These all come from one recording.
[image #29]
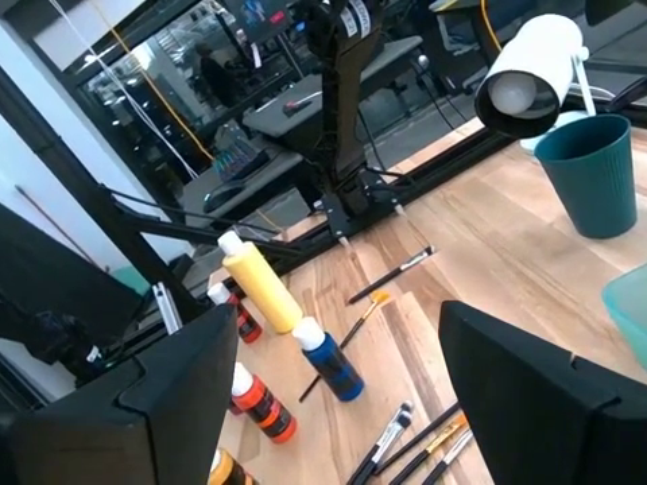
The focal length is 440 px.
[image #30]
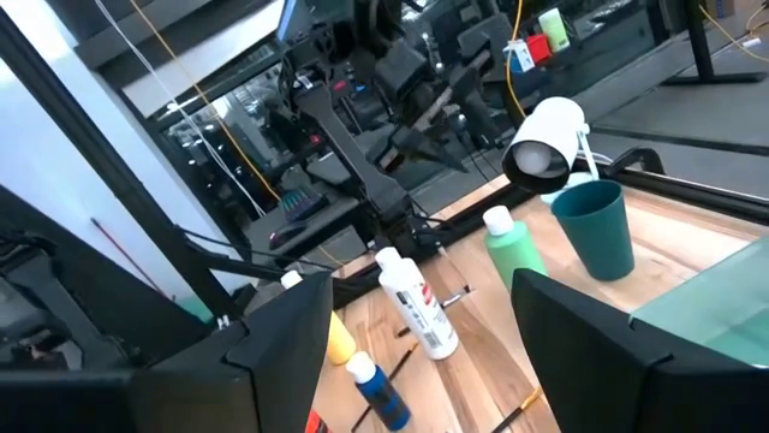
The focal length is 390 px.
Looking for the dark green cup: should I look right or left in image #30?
right
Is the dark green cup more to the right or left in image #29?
right
